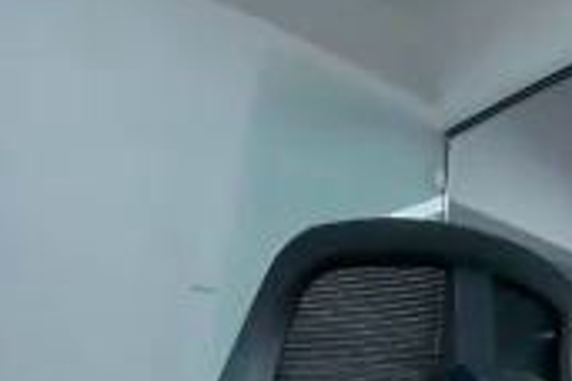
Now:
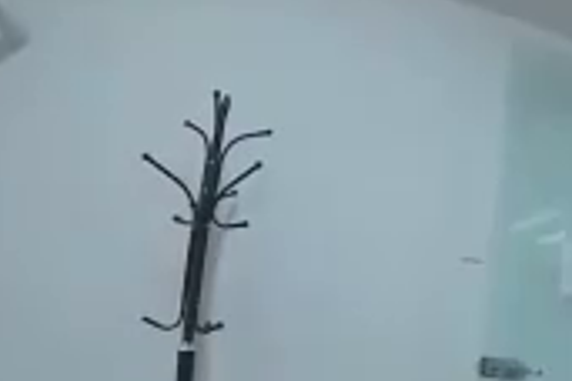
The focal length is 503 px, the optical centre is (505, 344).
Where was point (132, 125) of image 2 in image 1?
out of view
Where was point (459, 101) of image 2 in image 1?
[201, 110]
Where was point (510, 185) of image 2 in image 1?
[249, 207]
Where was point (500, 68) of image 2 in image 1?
[252, 78]
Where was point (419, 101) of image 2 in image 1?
[154, 106]
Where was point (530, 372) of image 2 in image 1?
out of view
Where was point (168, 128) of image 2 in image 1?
out of view
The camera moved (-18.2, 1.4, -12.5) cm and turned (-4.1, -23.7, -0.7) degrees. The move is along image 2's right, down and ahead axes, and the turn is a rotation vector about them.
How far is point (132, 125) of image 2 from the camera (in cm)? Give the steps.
In image 1: out of view, so can't triangulate
Depth ~ 143.6 cm
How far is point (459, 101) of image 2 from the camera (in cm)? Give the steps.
In image 1: (201, 110)
Lens distortion: too large to triangulate
Depth ~ 186.2 cm
